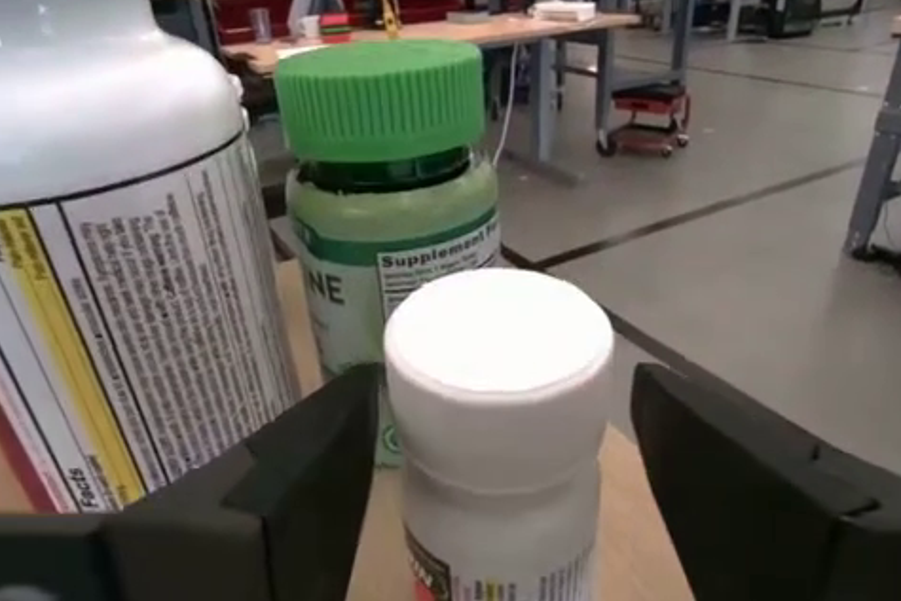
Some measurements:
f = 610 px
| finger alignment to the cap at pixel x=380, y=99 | 2.2 cm to the left, 4.8 cm up |
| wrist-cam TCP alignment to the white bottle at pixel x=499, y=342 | 0.3 cm to the left, 1.8 cm up |
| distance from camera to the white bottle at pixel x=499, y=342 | 8.5 cm |
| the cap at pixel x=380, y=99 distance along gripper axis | 2.0 cm |
